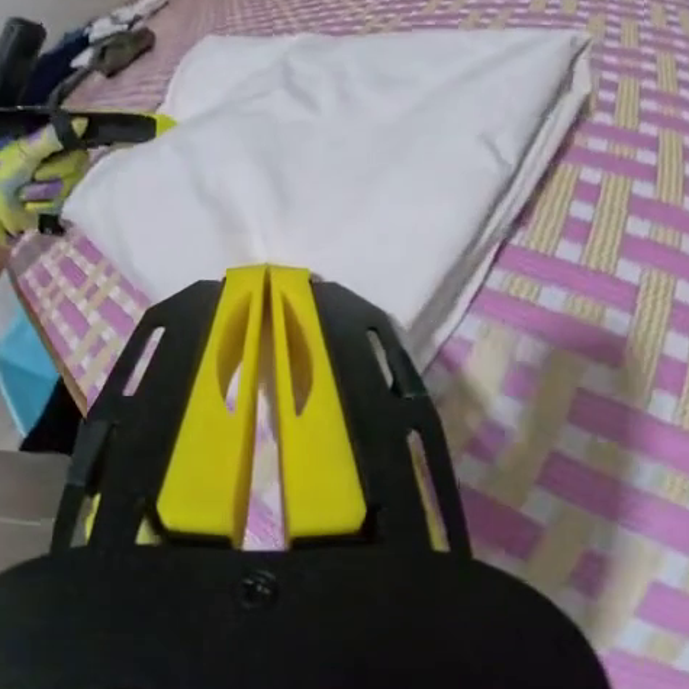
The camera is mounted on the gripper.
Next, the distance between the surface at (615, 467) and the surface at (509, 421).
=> Approx. 2.3 inches
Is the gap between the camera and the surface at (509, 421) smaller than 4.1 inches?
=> No
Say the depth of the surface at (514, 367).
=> Approx. 8.4 inches
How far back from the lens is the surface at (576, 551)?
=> Approx. 6.6 inches
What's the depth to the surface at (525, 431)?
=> Approx. 7.9 inches
